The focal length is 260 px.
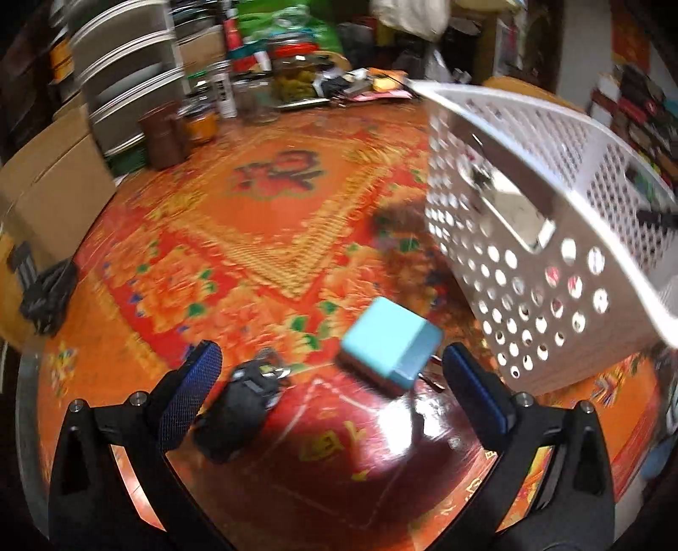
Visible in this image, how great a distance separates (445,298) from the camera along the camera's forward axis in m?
0.18

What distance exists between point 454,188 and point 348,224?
0.12 m

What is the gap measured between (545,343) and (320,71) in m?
0.63

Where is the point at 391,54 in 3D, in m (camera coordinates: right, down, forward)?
(0.241, -0.858, 0.773)

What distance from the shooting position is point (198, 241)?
0.25 metres

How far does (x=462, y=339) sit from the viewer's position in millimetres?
161

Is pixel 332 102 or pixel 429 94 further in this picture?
pixel 332 102

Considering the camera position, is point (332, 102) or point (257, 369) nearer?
point (257, 369)

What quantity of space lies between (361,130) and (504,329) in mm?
374

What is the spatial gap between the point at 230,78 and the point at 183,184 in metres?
0.30

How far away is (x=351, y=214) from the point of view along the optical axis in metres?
0.25

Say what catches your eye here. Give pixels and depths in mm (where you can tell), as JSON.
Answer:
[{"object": "white perforated basket", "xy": [551, 204], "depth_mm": 64}, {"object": "light blue charger", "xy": [392, 346], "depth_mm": 130}, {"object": "black charger", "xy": [51, 298]}]

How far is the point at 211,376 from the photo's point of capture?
97 millimetres

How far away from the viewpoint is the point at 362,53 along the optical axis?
84.4cm

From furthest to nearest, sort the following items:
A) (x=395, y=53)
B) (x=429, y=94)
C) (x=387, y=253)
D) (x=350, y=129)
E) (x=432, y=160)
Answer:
(x=395, y=53) > (x=350, y=129) > (x=387, y=253) > (x=432, y=160) > (x=429, y=94)

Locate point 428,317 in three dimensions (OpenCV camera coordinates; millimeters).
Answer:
(69, 36, 175)

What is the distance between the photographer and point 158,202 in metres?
0.31

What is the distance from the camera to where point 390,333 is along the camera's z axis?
135mm
